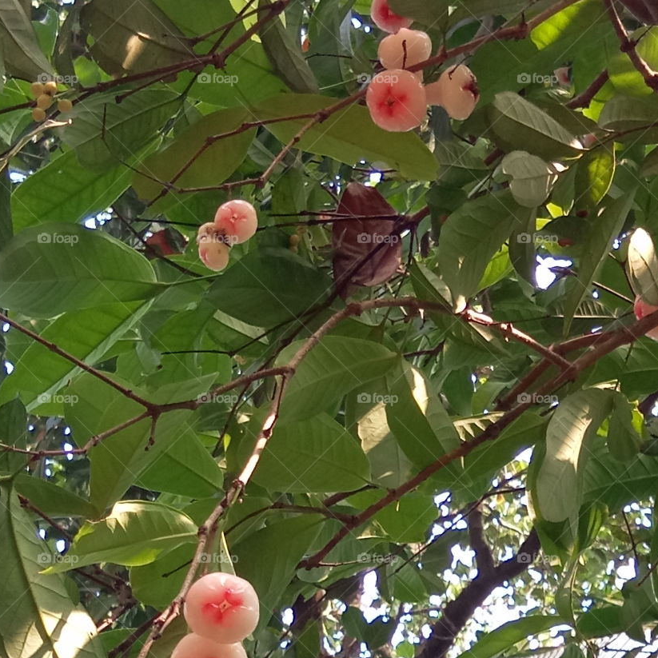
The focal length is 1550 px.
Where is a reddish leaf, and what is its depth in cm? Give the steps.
Position in the image: (364, 240)
Endpoints: (363, 284), (366, 187)
Size in the image = sqrt((366 - 363)**2 + (284 - 187)**2) = 97 px
Physical size ~ 6.5 cm
Distance from the camera = focal length * physical size / size in the image = 1550 * 6.5 / 97 = 103.9 cm
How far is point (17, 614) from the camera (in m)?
0.897
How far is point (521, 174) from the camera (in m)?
0.886
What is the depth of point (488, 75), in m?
1.009
